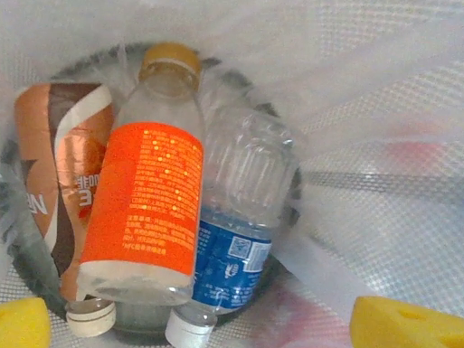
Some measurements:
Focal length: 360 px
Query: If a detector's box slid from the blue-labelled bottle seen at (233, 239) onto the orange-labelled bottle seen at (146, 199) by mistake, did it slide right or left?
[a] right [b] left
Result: b
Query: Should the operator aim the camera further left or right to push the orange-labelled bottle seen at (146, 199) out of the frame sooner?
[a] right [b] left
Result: a
